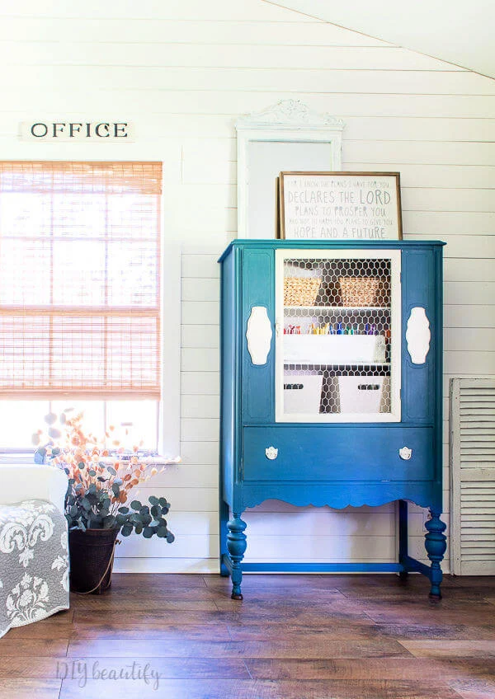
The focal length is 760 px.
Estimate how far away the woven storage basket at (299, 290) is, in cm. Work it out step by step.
Edges: (283, 291), (318, 291)
True size ≈ 16.4 cm
Size in the image = 318 - 283 = 35 px
Depth = focal length × true size / size in the image = 760 × 16.4 / 35 = 356.1 cm
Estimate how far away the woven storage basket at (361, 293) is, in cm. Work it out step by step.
Edges: (340, 288), (378, 288)
True size ≈ 17.7 cm
Size in the image = 378 - 340 = 38 px
Depth = focal length × true size / size in the image = 760 × 17.7 / 38 = 354.0 cm
